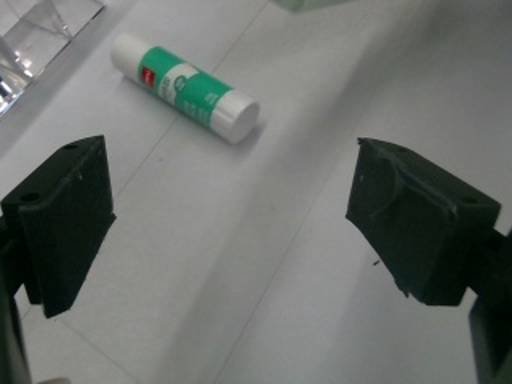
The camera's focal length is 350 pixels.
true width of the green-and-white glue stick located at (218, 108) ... 23 mm
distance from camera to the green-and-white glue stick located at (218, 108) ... 177 mm
